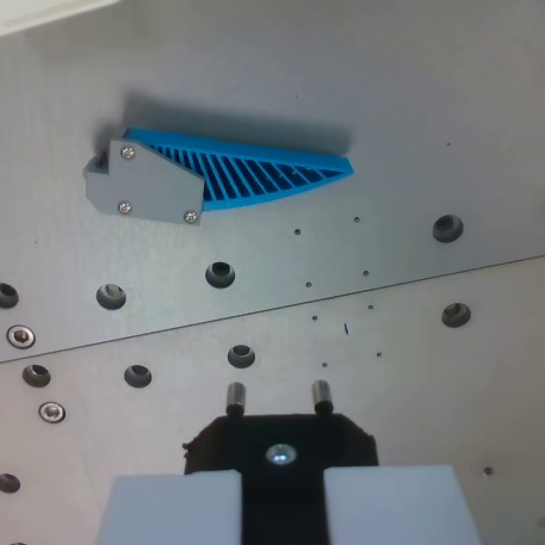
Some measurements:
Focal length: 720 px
object width the grey bracket - 3.8 centimetres
the grey bracket observed depth - 38.1 centimetres
longest extent of the grey bracket - 6.2 centimetres
